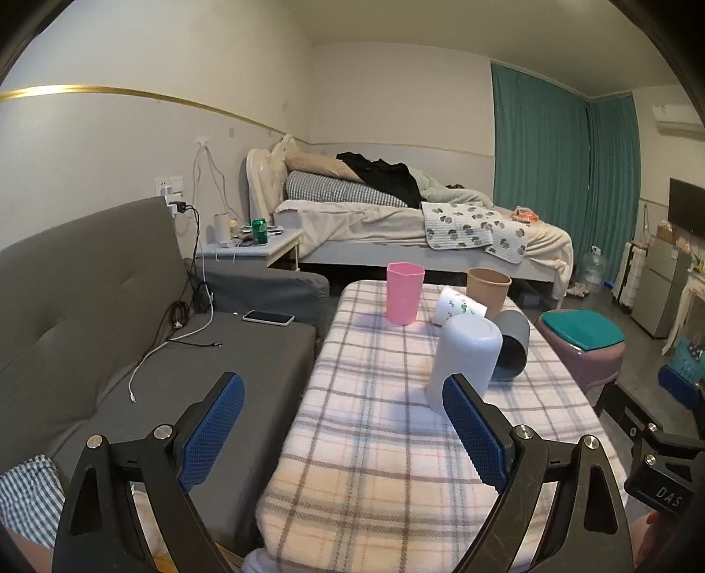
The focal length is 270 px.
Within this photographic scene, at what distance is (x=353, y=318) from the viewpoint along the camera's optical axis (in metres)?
0.480

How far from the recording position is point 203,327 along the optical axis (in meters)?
0.811

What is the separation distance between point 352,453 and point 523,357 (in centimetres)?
25.4

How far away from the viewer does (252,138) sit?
1.455m

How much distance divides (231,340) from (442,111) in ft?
10.114

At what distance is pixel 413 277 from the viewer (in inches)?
16.42

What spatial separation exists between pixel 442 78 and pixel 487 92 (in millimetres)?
565

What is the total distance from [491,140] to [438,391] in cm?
327.3

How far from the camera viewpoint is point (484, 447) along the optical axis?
69 mm

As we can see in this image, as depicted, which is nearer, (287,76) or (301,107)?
(287,76)

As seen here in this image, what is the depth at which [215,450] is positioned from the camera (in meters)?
0.076

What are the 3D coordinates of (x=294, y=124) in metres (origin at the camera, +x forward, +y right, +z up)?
(2.131, -0.441, 1.662)

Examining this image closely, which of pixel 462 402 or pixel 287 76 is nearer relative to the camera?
pixel 462 402

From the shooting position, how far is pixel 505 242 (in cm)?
137.4

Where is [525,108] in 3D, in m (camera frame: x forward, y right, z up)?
(2.058, 2.198, 2.323)

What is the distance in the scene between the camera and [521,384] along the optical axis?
305 mm

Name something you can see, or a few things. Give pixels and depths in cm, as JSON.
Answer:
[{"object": "phone", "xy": [268, 317], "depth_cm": 87.7}, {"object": "grey sofa", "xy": [109, 308], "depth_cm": 53.1}]

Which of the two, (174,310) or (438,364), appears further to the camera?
(174,310)
